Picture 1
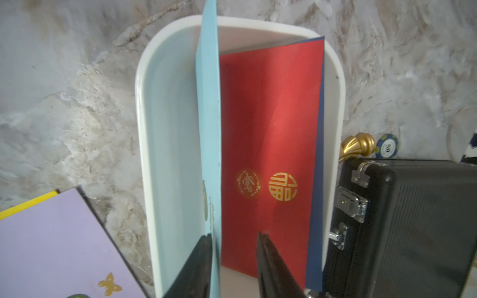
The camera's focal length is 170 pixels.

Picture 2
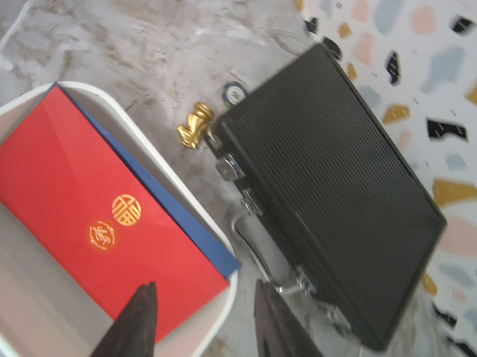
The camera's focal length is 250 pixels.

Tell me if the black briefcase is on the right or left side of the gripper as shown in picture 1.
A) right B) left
A

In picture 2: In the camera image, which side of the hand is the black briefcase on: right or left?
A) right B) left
A

